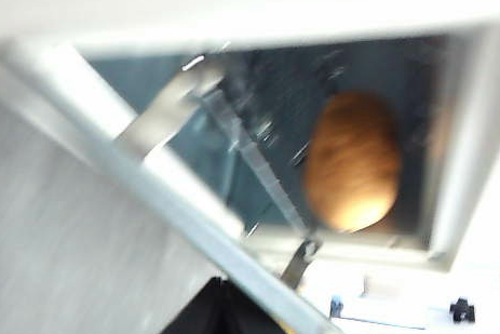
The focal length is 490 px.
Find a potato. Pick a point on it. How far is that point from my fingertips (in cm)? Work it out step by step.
Where the fingertips would meet: pixel (225, 310), depth ≈ 12.3 cm
Potato: pixel (354, 160), depth ≈ 29.1 cm
Forward = object depth - fingertip depth = 29.1 - 12.3 = 16.8 cm
Right of the fingertips ≈ 7.8 cm
Down from the fingertips ≈ -4.9 cm
Straight-line distance = sqrt(forward^2 + right^2 + down^2) = sqrt(16.8^2 + 7.8^2 + (-4.9)^2) = 19.2 cm
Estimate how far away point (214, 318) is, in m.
0.106
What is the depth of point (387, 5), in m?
0.112
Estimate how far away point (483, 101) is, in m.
0.156
